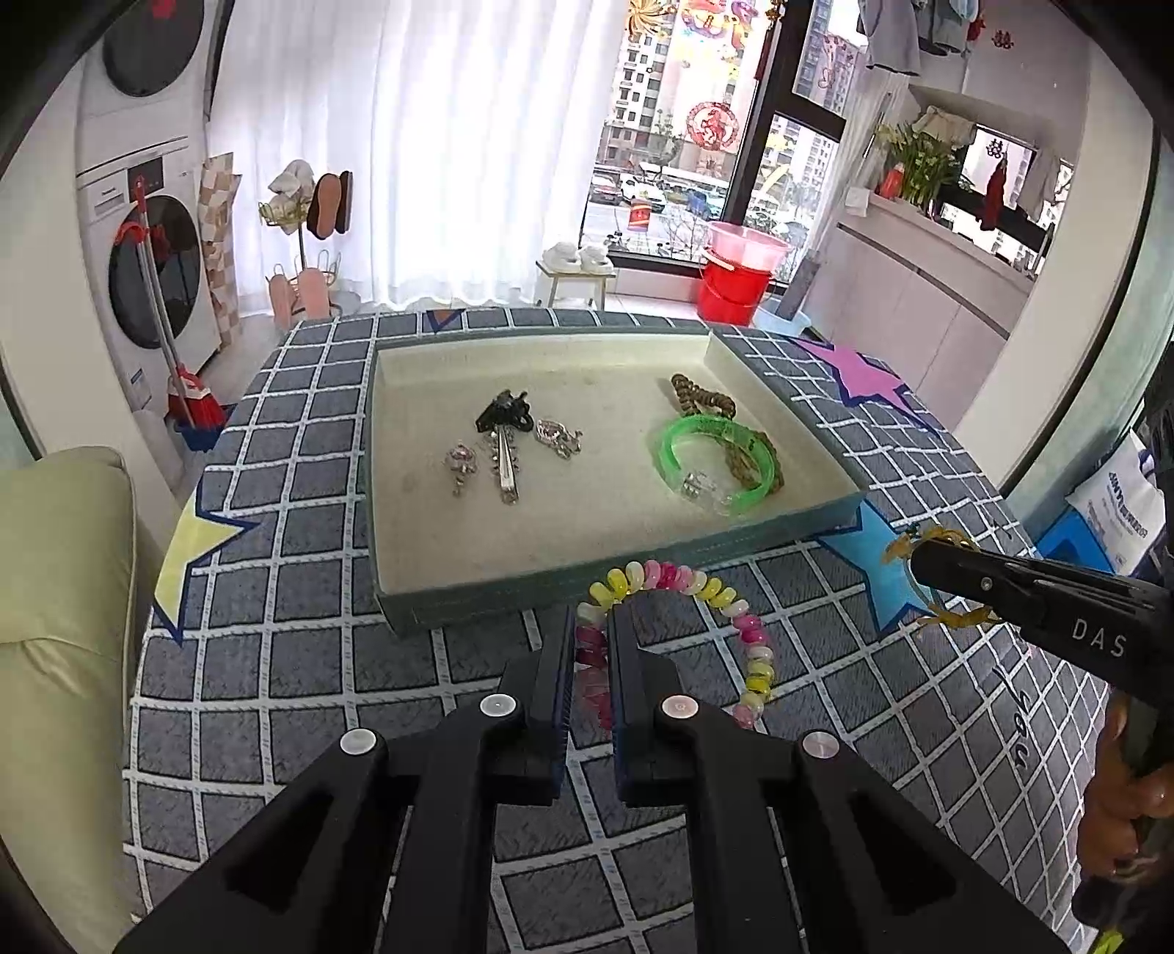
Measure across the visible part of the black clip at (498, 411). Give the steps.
Physical size ≈ 3.0 cm
Edge pixels: (482, 411), (529, 411)
Size in the image = 529 - 482 = 47 px
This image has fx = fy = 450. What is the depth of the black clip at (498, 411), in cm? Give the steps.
Depth = focal length * physical size / size in the image = 450 * 3.0 / 47 = 28.7 cm
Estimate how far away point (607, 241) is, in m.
1.792
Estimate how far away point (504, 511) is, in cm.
24.0
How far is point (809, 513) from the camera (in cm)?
24.0
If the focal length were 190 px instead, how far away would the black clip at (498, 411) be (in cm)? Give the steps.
Depth = focal length * physical size / size in the image = 190 * 3.0 / 47 = 12.1 cm
